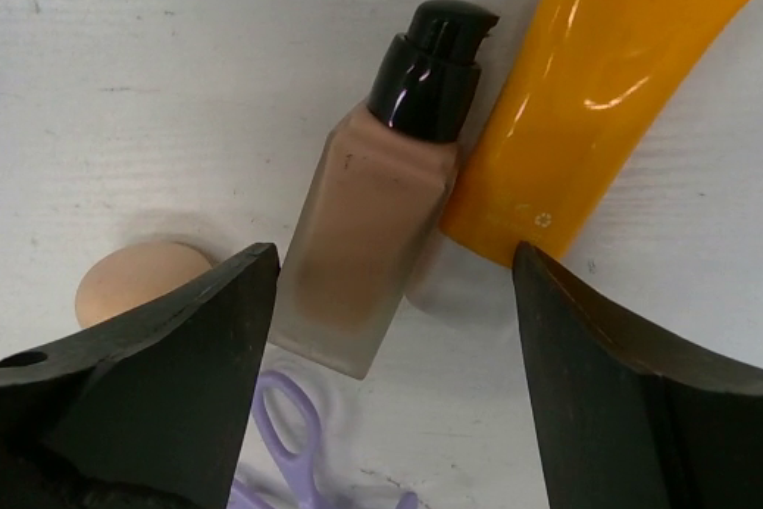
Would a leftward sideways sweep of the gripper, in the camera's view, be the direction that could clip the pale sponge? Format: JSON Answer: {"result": "yes"}
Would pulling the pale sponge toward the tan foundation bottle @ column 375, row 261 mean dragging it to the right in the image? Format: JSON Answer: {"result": "yes"}
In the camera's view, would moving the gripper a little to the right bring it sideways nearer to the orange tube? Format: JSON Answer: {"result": "yes"}
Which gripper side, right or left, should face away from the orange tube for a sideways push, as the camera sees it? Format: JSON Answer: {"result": "left"}
